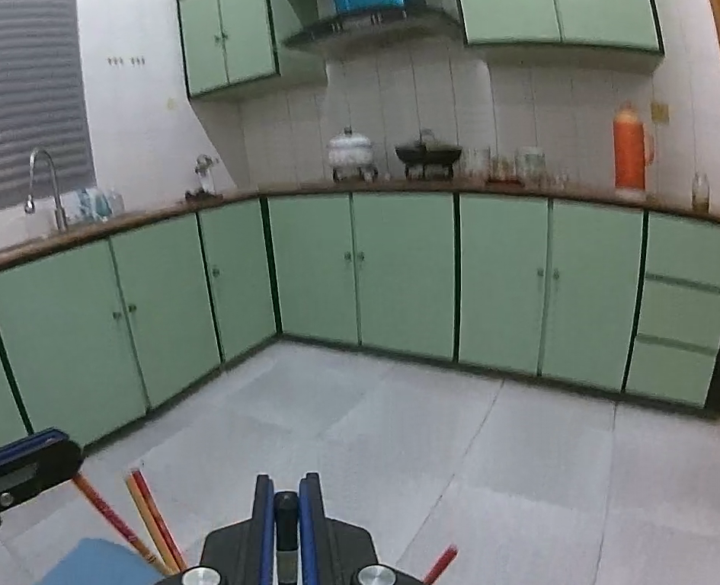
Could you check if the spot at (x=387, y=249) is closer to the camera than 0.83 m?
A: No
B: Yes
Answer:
A
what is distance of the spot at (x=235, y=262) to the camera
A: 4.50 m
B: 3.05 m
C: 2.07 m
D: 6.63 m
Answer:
C
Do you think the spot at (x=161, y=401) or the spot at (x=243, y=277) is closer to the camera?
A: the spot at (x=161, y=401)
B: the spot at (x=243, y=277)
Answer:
A
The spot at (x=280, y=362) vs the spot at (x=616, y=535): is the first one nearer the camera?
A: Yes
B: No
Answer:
B
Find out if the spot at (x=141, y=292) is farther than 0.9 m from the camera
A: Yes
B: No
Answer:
A
